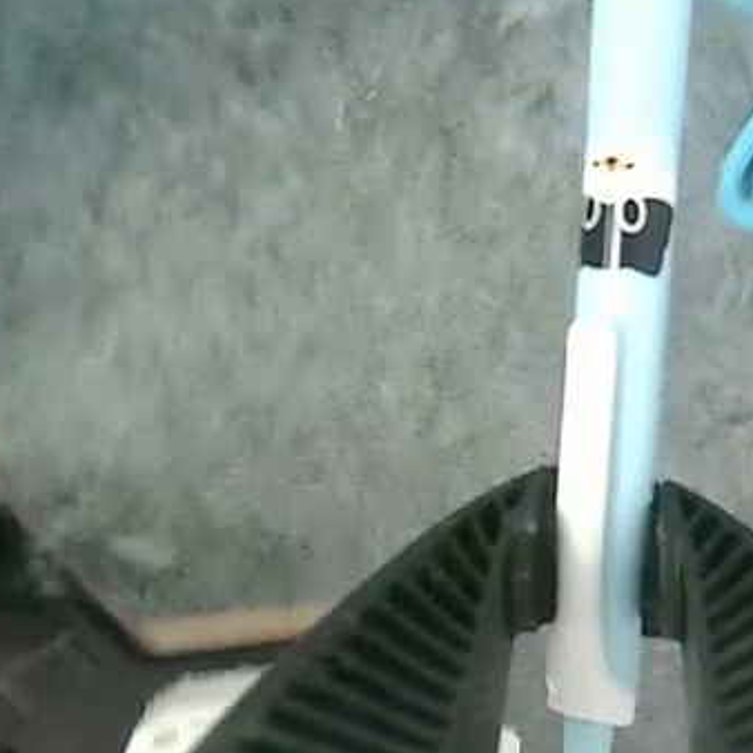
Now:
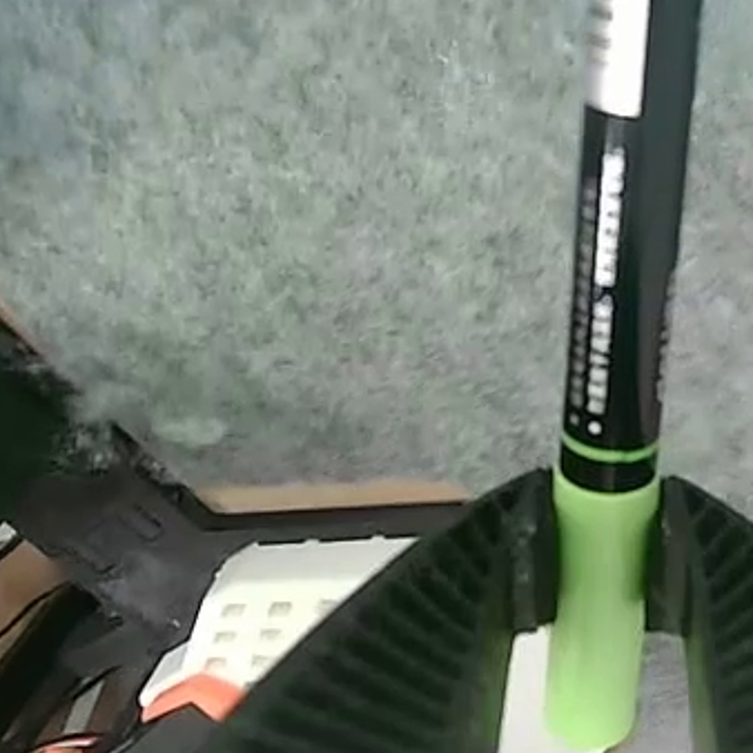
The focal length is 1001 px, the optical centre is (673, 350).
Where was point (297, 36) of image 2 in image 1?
[273, 202]
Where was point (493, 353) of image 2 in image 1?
[430, 467]
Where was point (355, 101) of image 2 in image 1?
[319, 251]
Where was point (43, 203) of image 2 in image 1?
[30, 352]
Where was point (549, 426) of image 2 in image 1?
hidden
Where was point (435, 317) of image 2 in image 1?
[380, 434]
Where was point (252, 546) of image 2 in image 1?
[185, 677]
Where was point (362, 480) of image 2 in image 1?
[300, 603]
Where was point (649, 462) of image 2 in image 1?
moved
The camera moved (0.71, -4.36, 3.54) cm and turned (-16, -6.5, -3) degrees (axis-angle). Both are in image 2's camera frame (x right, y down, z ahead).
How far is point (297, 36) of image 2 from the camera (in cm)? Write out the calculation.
Same point in image 1: (273, 202)
Lens distortion: small
Corrected for the turn = (273, 202) rotated by (16, 6.5, 3) degrees = (388, -112)
Disparity in y = -112 - 36 = -148 px
Pixels from centre = -112 - 350 = -462 px
Depth = (focal length · move down - pixels from centre · move ahead) / disparity = (1001 · (-4.36) - (-462) · 3.54) / (-148) = (-4364.36 - (-1635.48)) / (-148) = -2728.88 / (-148) = 18.4 cm
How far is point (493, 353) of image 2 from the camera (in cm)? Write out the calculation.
Same point in image 1: (430, 467)
Lens distortion: small
Corrected for the turn = (430, 467) rotated by (16, 6.5, 3) degrees = (548, 176)
Disparity in y = 176 - 353 = -177 px
Pixels from centre = 176 - 350 = -174 px
Depth = (focal length · move down - pixels from centre · move ahead) / disparity = (1001 · (-4.36) - (-174) · 3.54) / (-177) = (-4364.36 - (-615.96)) / (-177) = -3748.4 / (-177) = 21.2 cm
